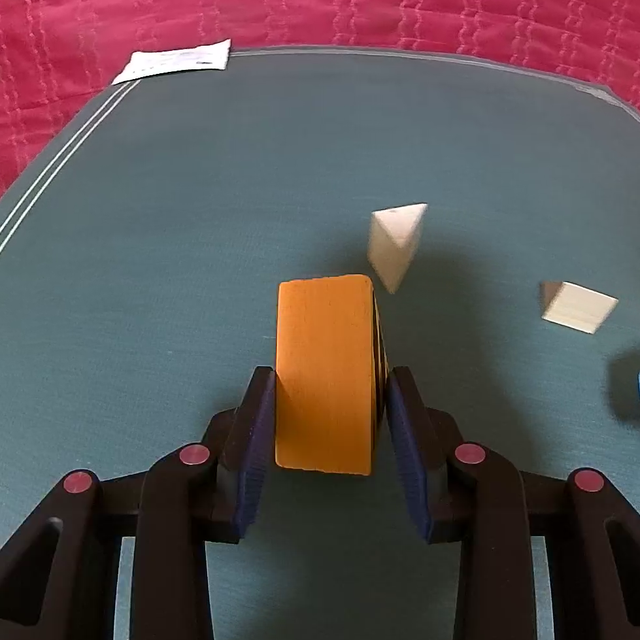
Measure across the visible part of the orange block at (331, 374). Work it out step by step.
Actual size ≈ 5.8 cm
Edges: (331, 278), (331, 472)
Size in the image = 472 − 278 = 194 px
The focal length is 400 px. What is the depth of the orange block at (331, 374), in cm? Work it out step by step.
Depth = focal length × actual size / size in the image = 400 × 5.8 / 194 = 12.0 cm
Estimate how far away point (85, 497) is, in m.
0.060
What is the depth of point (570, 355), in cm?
16.4
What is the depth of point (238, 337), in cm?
16.6
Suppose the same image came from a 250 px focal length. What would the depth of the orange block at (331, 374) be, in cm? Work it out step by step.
Depth = focal length × actual size / size in the image = 250 × 5.8 / 194 = 7.5 cm
